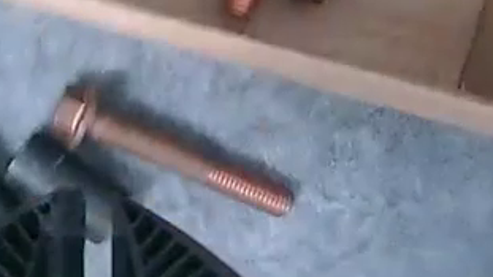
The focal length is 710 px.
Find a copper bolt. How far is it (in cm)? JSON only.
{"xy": [78, 119], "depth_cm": 19.5}
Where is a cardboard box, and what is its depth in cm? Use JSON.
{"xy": [490, 22], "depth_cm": 20.5}
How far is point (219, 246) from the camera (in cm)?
21.9
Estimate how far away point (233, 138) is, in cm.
21.4
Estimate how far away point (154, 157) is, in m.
0.205
